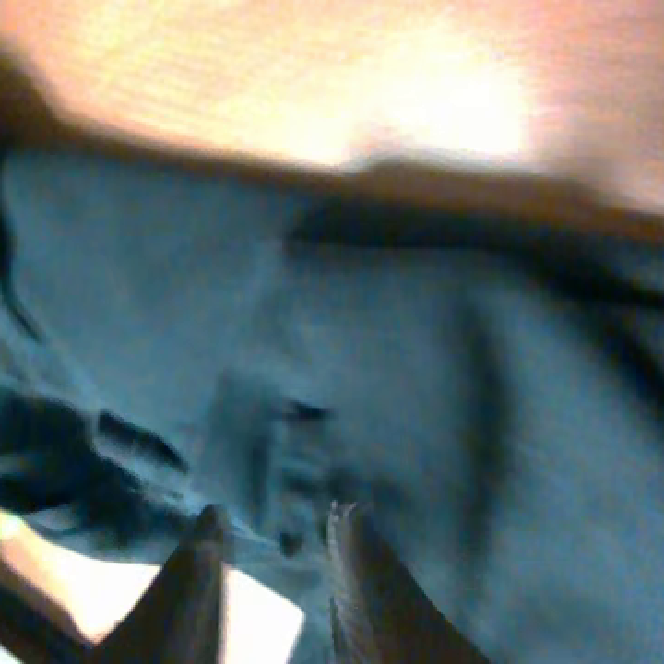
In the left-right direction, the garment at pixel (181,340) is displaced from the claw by 2.9 centimetres left.
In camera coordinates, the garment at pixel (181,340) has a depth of 18.2 centimetres.
